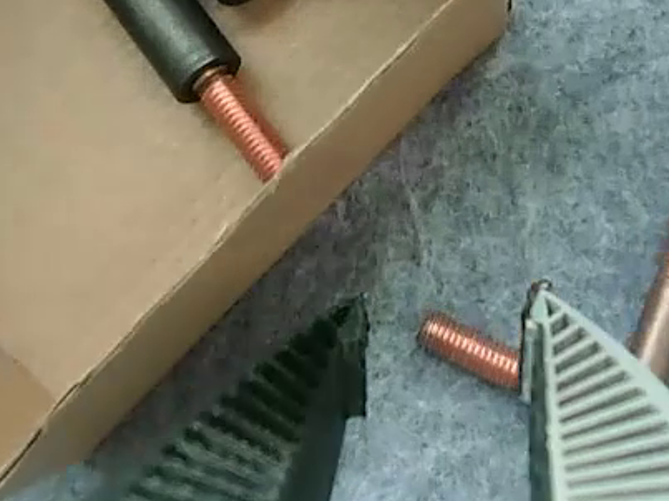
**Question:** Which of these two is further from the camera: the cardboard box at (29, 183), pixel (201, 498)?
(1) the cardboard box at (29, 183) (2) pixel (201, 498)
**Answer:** 1

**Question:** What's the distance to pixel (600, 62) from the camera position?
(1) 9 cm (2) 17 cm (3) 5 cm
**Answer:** 2

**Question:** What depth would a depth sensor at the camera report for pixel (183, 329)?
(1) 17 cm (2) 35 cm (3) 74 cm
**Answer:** 1

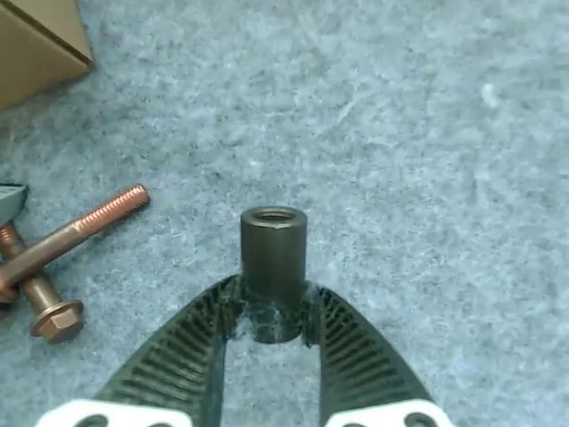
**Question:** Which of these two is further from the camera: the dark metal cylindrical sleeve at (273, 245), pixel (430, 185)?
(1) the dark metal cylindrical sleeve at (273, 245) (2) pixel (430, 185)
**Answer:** 2

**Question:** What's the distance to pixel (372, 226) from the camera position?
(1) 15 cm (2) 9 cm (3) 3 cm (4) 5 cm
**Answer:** 1

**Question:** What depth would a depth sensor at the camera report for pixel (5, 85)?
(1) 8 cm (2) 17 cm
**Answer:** 2

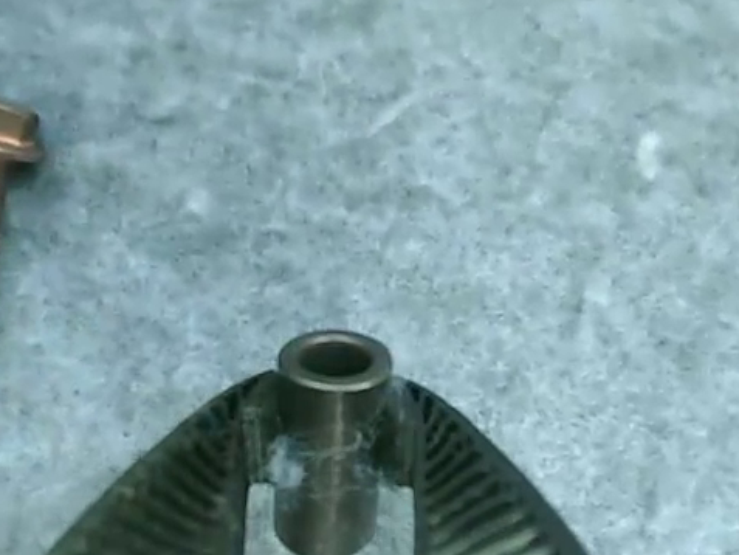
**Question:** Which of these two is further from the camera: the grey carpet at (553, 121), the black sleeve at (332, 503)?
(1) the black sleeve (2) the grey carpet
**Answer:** 2

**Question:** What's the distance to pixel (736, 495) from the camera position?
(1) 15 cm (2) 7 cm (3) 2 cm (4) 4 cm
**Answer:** 1

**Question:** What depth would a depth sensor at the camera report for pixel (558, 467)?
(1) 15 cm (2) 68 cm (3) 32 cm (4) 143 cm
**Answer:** 1

